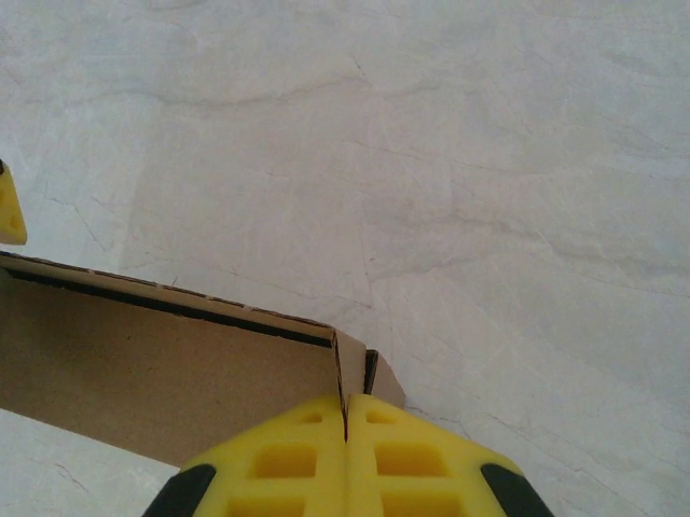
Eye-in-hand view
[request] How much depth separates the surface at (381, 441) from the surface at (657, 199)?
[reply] 18 cm.
